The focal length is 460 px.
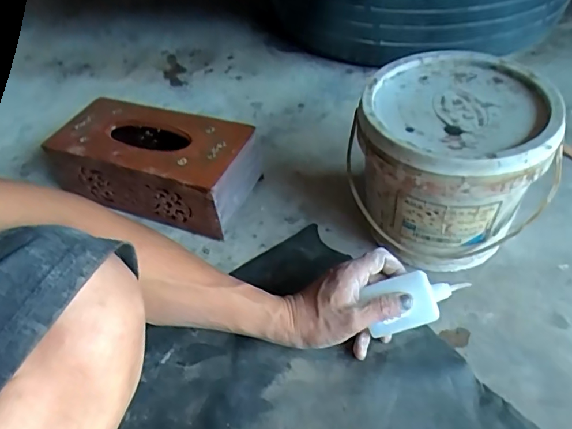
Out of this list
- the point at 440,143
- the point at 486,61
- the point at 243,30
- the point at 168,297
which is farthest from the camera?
the point at 243,30

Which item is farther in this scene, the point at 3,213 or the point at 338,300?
the point at 338,300

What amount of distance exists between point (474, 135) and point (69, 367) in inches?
15.02

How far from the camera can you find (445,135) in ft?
1.426

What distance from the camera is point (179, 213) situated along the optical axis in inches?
22.55

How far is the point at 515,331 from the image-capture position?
470 millimetres

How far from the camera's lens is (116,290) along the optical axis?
28.7 cm

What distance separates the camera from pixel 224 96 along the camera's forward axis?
2.652 ft

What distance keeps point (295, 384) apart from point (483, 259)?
25.5cm

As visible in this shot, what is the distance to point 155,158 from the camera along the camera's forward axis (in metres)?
0.556

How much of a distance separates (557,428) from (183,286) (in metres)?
0.350

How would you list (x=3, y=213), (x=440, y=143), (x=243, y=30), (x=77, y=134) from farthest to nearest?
(x=243, y=30) → (x=77, y=134) → (x=440, y=143) → (x=3, y=213)

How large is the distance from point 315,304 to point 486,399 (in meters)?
0.182

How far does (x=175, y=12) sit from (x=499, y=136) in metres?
0.914

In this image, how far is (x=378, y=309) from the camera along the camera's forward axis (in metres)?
0.429

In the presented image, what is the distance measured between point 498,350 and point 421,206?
6.47 inches

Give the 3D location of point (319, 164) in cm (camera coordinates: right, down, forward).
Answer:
(4.9, -7.3, 66.6)

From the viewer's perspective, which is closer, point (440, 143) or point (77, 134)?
point (440, 143)

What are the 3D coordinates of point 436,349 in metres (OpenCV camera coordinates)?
(0.151, 0.136, 0.462)

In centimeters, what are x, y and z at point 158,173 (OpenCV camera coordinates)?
(-15.0, -4.8, 53.8)

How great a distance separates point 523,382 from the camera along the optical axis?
43.0 cm

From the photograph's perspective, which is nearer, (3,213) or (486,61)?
(3,213)

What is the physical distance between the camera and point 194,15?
1.082 m
